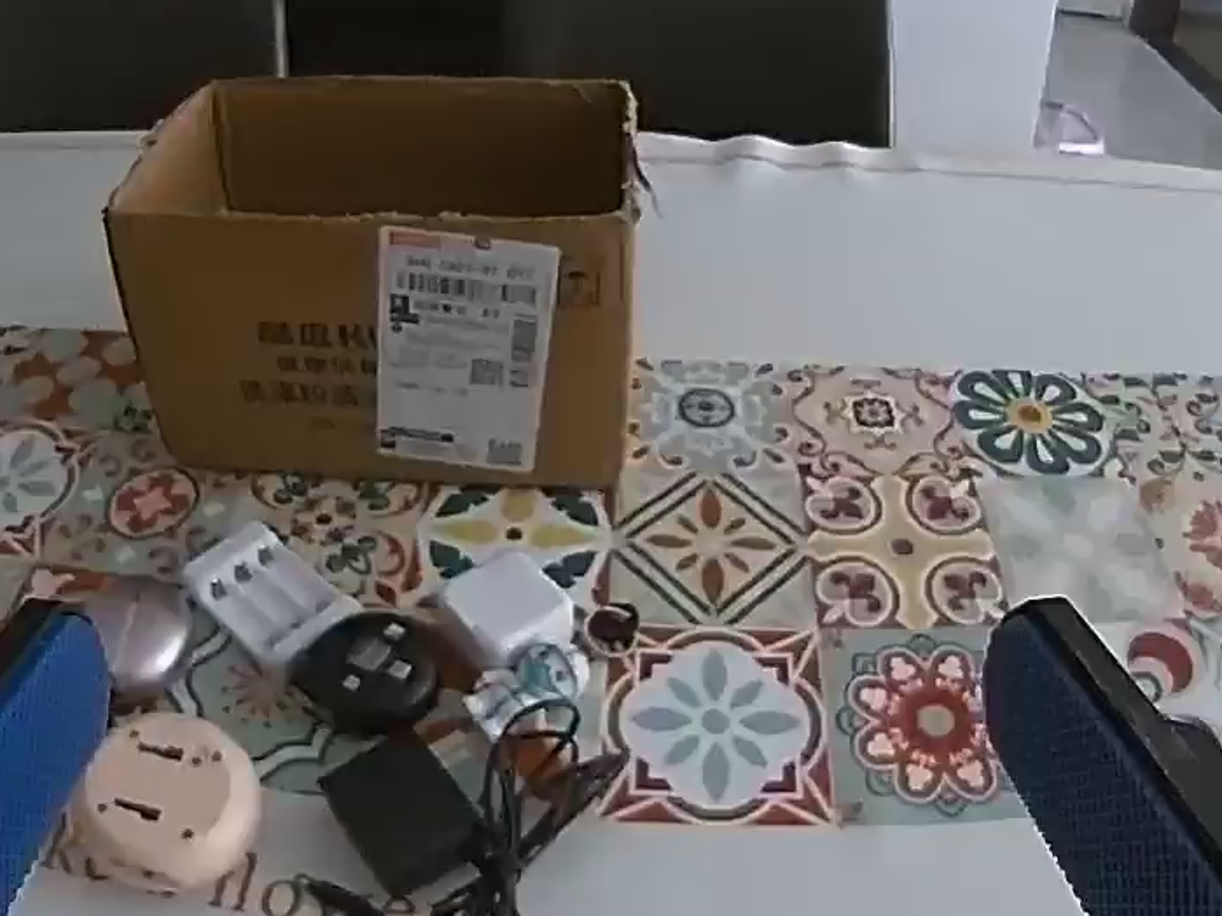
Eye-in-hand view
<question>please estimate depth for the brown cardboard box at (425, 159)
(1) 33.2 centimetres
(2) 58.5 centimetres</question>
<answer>2</answer>
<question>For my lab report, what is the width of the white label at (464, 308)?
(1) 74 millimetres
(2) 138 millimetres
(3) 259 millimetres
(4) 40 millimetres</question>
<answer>1</answer>
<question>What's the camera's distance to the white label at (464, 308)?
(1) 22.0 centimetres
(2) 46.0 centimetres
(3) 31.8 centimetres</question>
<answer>2</answer>
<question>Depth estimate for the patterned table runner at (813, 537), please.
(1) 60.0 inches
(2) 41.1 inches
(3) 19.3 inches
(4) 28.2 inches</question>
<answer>3</answer>
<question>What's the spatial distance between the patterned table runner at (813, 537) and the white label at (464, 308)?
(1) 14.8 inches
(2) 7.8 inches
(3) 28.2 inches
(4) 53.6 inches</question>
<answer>2</answer>
